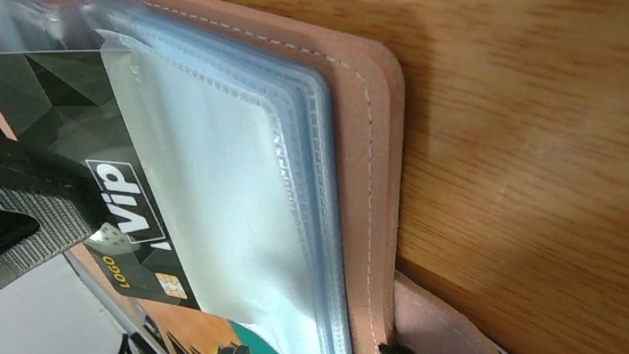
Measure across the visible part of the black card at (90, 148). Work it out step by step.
Actual span ≈ 8.2 cm
Edge pixels: (31, 53), (189, 307)
Span in pixels = √((189 − 31)² + (307 − 53)²) = 299 px
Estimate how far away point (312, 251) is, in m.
0.08
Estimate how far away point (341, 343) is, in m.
0.09
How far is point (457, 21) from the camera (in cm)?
4.7
